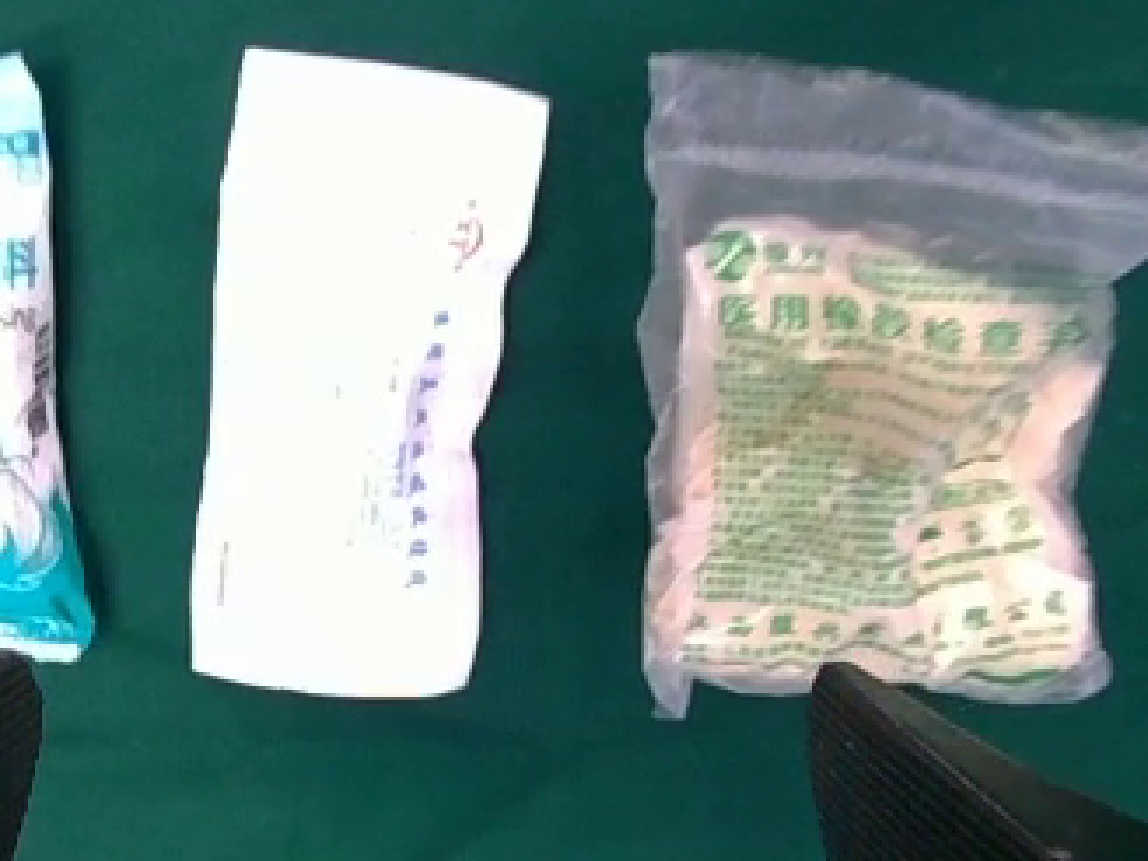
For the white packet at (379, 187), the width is 4.9 cm.
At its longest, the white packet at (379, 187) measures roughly 11.4 cm.
